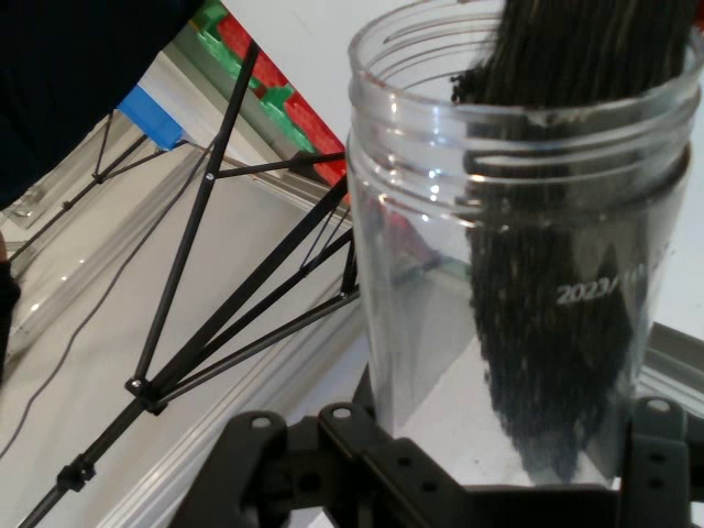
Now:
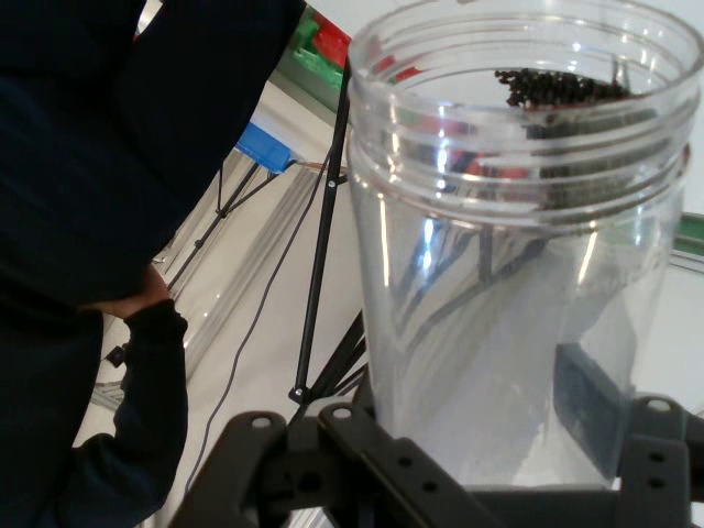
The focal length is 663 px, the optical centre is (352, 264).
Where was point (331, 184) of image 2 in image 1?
[209, 176]
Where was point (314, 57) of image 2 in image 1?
[217, 43]
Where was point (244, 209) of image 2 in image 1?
[124, 179]
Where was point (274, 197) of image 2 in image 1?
[159, 173]
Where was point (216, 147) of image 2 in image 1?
[92, 114]
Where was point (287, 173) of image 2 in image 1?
[176, 152]
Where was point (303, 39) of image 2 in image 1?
[209, 22]
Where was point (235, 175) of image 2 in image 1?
[121, 144]
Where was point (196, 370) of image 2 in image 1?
[37, 340]
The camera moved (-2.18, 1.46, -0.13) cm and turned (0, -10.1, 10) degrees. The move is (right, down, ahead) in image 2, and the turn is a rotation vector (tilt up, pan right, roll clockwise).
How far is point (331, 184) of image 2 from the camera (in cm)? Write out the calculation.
Same point in image 1: (209, 176)
Lens distortion: small
With the camera's turn undone = (209, 176) rotated by (0, 10.1, -10) degrees = (315, 194)
Disparity in x = 315 - 331 = -16 px
Pixels from centre = 315 - 352 = -37 px
Depth = (focal length · move right - pixels from centre · move ahead) / disparity = (663 · (-2.18) - (-37) · (-0.13)) / (-16) = (-1445.34 - 4.81) / (-16) = -1450.15 / (-16) = 90.6 cm
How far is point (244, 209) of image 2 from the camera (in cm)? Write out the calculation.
Same point in image 1: (124, 179)
Lens distortion: small
With the camera's turn undone = (124, 179) rotated by (0, 10.1, -10) degrees = (237, 212)
Disparity in x = 237 - 244 = -7 px, too small to triangulate
Estimated depth ≈ 306.0 cm
